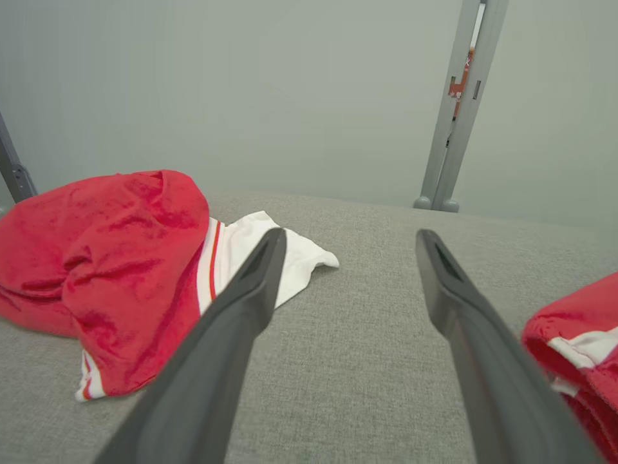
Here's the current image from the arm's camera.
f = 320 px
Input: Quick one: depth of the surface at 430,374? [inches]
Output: 7.8
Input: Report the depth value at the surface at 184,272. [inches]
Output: 10.3
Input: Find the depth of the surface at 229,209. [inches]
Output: 15.1
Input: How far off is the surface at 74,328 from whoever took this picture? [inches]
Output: 8.9
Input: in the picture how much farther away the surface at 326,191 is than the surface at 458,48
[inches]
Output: 7.7
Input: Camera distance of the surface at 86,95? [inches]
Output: 27.0
